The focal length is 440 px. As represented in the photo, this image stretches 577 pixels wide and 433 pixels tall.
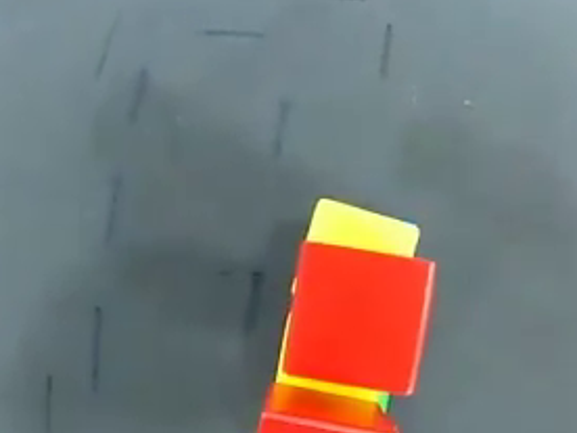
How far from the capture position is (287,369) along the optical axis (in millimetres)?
91

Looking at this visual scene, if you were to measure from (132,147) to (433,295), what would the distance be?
0.177 meters

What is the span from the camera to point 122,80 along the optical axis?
9.51 inches

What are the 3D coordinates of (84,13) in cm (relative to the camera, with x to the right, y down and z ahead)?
(-13.5, -14.7, 25.6)

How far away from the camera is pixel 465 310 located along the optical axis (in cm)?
20.1

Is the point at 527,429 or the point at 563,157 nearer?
the point at 527,429

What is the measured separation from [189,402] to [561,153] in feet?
0.794

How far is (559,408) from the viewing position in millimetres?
186

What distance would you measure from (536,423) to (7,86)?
1.275ft

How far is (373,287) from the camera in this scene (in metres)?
0.092

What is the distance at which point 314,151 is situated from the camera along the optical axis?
0.222 m

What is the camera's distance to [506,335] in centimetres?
19.7

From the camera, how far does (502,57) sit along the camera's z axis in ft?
0.732

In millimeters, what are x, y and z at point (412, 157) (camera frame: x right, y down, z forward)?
(62, -32, 217)

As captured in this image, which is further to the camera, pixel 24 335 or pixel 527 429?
pixel 24 335

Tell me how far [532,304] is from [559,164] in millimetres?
80

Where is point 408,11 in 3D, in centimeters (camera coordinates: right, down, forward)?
(6.6, -12.4, 23.2)

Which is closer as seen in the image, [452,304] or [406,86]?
[452,304]

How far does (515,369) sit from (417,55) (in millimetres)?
175

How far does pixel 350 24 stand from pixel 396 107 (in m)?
0.058

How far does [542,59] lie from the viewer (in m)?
0.221
